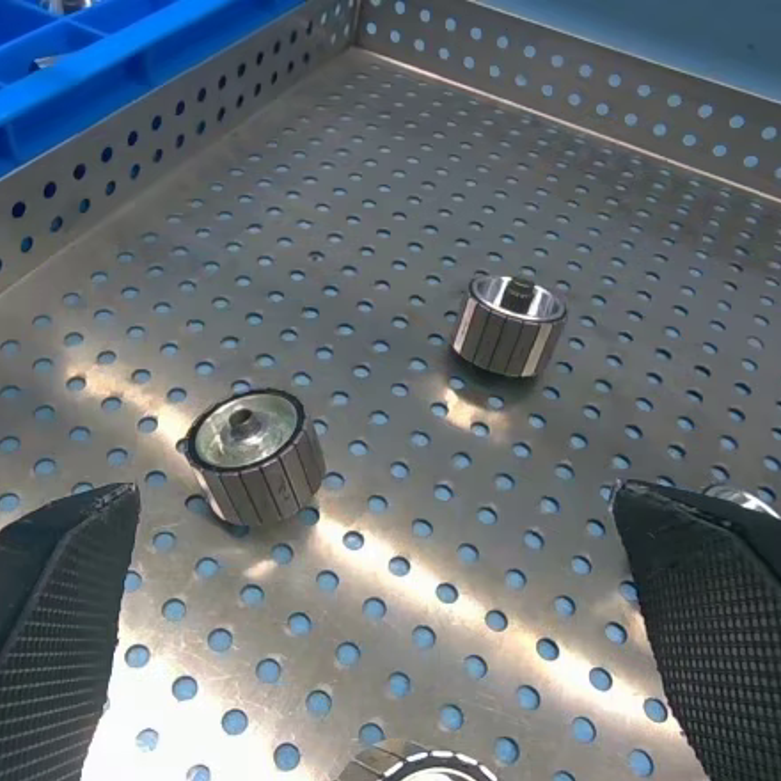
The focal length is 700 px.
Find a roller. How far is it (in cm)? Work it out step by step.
Position in the image: (254, 455)
Endpoints: (228, 398), (288, 519)
Span in the image = √((288 - 228)² + (519 - 398)²) = 135 px
Actual span ≈ 4.3 cm
Distance = focal length × actual span / span in the image = 700 × 4.3 / 135 = 22.3 cm
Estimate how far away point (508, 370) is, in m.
0.265
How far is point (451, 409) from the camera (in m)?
0.265
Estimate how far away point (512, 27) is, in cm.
39.3
